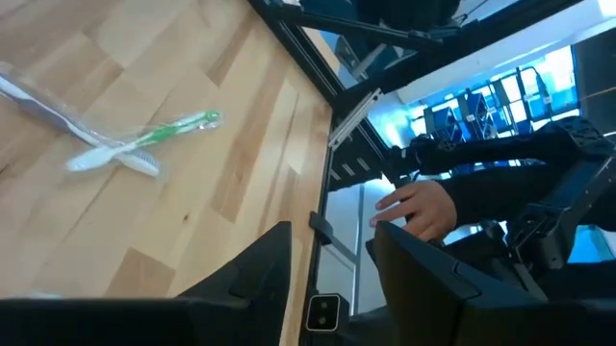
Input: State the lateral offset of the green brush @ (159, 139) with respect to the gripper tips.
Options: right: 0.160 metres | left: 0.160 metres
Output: left: 0.160 metres
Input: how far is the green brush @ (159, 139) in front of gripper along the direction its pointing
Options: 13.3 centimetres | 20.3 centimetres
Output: 20.3 centimetres
